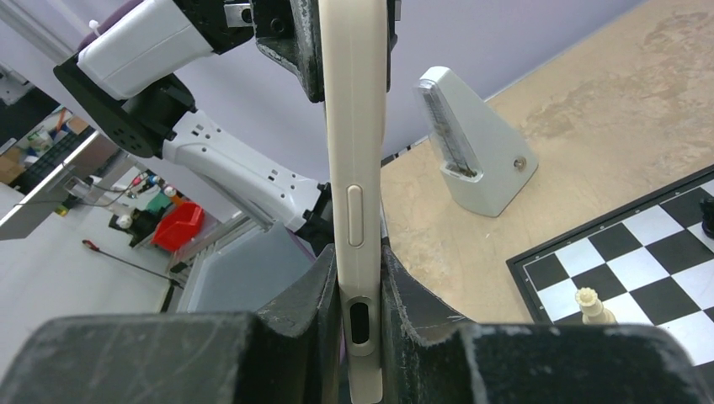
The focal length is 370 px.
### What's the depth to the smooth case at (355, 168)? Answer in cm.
Around 8.5 cm

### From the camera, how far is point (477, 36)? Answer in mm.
Around 663 mm

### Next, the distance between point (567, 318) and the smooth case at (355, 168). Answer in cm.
Around 34.6 cm

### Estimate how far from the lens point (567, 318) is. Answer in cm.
Around 34.5 cm

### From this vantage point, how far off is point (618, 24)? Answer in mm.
Around 588 mm

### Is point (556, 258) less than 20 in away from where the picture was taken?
Yes

